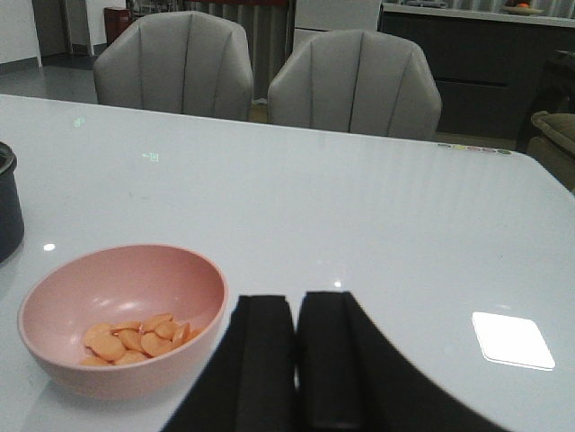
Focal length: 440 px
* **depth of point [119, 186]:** 23.6 inches
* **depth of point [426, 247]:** 20.2 inches
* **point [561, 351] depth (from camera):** 14.7 inches
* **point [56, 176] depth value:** 24.2 inches
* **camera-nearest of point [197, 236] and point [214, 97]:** point [197, 236]
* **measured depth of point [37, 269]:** 16.6 inches
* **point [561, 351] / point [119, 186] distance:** 20.8 inches
